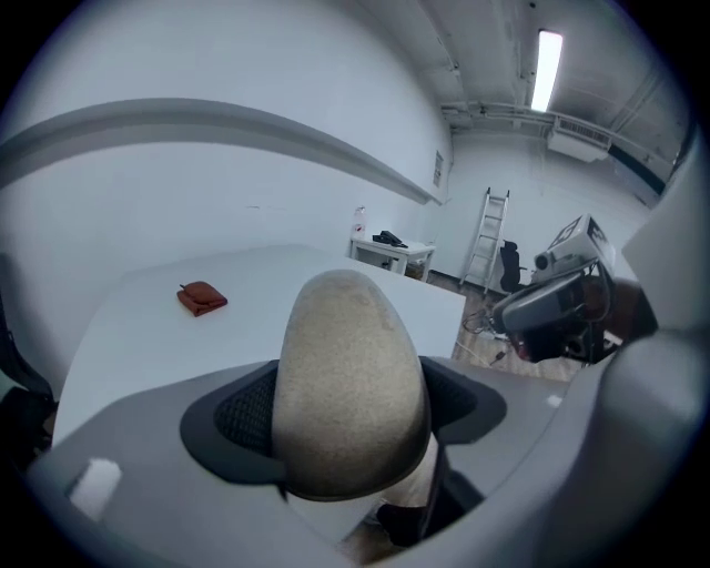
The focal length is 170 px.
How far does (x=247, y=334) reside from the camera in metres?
0.276

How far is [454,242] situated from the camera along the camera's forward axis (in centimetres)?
281.3

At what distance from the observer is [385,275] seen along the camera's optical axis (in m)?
0.647

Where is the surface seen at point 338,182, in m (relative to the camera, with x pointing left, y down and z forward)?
(0.121, -0.775, 1.168)

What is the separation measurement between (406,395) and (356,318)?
0.170 ft

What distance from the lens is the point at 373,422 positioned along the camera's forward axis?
2.73 inches

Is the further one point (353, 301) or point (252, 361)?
point (252, 361)

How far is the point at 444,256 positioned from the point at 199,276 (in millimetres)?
3435

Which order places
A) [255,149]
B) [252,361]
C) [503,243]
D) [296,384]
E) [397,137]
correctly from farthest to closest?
[503,243] → [397,137] → [255,149] → [252,361] → [296,384]

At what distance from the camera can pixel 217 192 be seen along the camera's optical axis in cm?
63.3

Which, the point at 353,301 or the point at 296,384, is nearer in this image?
the point at 296,384

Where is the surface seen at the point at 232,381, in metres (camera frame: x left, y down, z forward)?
(0.065, 0.052, 0.070)

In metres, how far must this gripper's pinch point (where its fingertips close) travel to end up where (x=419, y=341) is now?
0.242

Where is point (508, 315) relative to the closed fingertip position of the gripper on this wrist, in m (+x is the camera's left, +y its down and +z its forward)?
(-0.125, -0.025, 0.003)

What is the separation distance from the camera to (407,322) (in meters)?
0.368

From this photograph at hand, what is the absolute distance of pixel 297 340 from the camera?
0.094 meters

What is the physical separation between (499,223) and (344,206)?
2.740 meters

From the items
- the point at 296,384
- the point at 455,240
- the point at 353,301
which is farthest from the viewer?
the point at 455,240

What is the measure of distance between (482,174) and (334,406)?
3695 millimetres

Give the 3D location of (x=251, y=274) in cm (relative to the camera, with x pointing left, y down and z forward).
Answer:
(36.2, -3.0, 53.1)

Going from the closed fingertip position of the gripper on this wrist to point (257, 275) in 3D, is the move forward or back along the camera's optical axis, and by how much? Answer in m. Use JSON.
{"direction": "forward", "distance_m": 0.418}

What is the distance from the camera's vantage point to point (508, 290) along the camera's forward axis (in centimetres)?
208.2

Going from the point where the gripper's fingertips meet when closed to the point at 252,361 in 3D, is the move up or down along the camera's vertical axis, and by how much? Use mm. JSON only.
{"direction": "down", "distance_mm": 70}

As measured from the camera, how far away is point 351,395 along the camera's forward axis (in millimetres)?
74

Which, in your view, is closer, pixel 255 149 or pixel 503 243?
pixel 255 149

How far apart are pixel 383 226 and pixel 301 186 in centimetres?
104.8

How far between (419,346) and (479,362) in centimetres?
137.1
